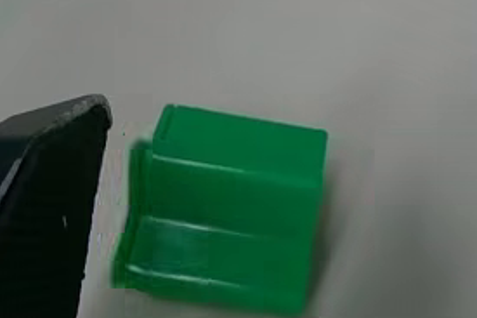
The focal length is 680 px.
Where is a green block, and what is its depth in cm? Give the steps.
Location: (221, 211)
Edges: (129, 195), (321, 226)
Apparent size = √((321 - 129)² + (226 - 195)²) = 194 px
True size ≈ 3.2 cm
Distance = focal length · true size / apparent size = 680 · 3.2 / 194 = 11.2 cm
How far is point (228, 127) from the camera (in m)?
0.12
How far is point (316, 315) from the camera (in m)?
0.11
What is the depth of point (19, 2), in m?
0.16
